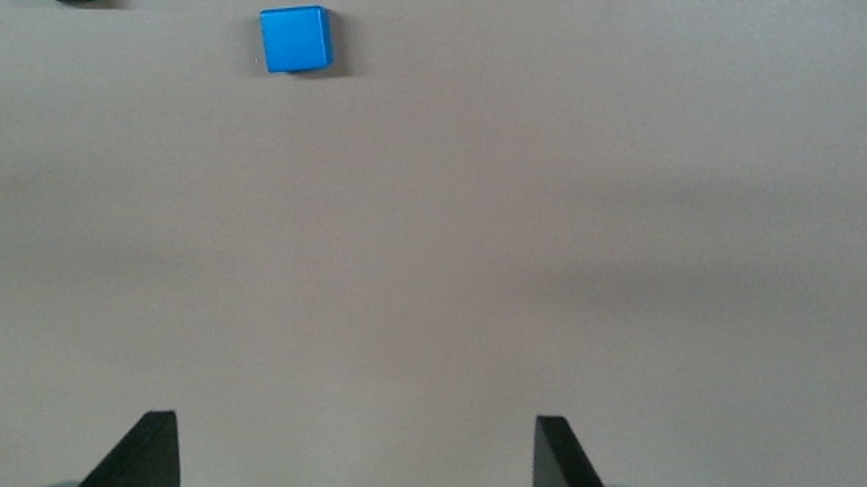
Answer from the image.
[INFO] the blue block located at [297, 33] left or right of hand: left
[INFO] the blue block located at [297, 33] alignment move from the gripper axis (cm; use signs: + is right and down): [-7.1, -16.2]
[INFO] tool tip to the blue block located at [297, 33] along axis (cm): 34.3
